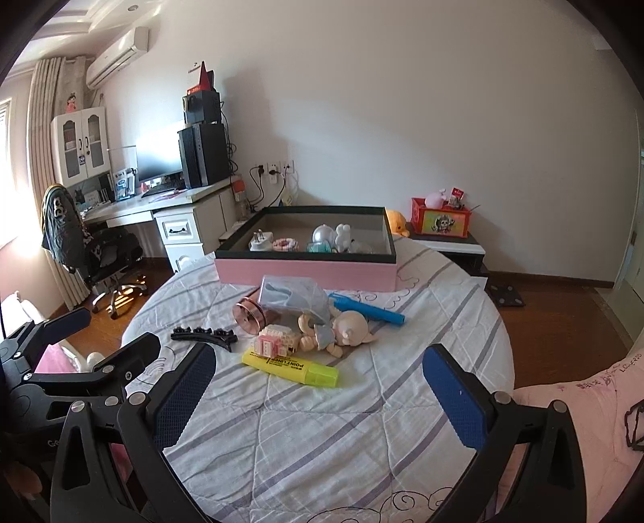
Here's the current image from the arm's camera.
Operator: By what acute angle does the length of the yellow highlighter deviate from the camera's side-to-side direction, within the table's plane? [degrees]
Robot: 19
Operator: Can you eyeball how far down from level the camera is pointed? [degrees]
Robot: 28
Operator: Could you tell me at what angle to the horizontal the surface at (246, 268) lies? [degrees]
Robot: 88
